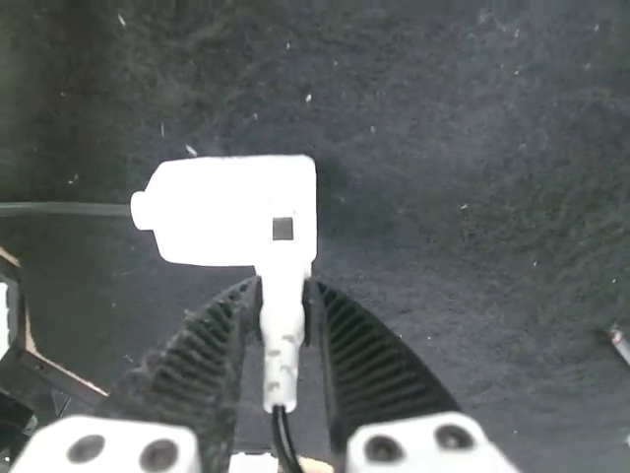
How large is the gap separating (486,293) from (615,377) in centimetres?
8.0

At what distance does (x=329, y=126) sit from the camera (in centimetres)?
12.4

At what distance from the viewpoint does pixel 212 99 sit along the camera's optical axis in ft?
0.40

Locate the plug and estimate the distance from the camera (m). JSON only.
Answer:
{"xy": [231, 211], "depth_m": 0.133}

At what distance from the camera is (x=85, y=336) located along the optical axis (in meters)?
0.20

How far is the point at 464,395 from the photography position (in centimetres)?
20.5

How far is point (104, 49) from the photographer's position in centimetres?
11.5

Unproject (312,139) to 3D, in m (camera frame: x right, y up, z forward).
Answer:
(0.001, 0.026, 0.127)

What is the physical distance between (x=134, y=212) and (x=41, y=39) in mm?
51

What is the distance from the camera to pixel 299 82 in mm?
117

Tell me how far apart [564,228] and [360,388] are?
0.09 m

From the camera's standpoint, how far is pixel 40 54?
11.8 cm

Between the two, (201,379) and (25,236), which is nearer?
(201,379)

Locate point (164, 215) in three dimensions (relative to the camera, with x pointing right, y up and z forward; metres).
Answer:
(-0.044, 0.004, 0.135)

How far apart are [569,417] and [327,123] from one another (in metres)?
0.19

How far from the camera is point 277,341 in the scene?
12.3cm

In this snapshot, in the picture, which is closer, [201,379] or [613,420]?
[201,379]

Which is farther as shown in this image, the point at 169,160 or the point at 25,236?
the point at 25,236
